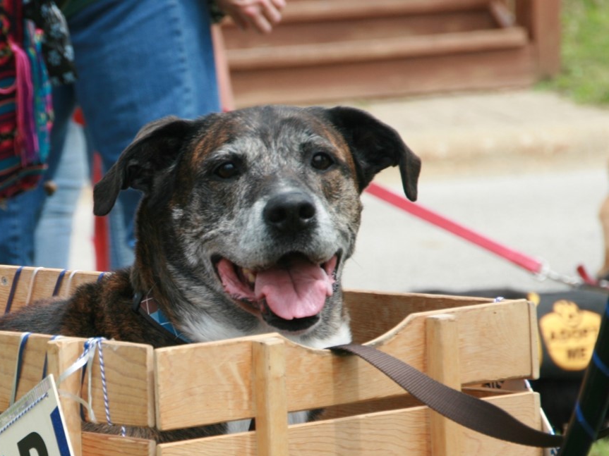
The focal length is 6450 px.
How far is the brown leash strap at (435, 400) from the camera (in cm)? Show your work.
Edges: (336, 346), (551, 447)
Real span ~ 22.0 cm
Apparent span = sqrt((551 - 336)**2 + (447 - 346)**2) = 238 px
Depth = focal length * real span / apparent span = 6450 * 22.0 / 238 = 596.2 cm
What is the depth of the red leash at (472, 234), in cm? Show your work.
Edges: (366, 190), (608, 289)
Real span ~ 31.4 cm
Apparent span = sqrt((608 - 366)**2 + (289 - 190)**2) = 261 px
Depth = focal length * real span / apparent span = 6450 * 31.4 / 261 = 776.0 cm
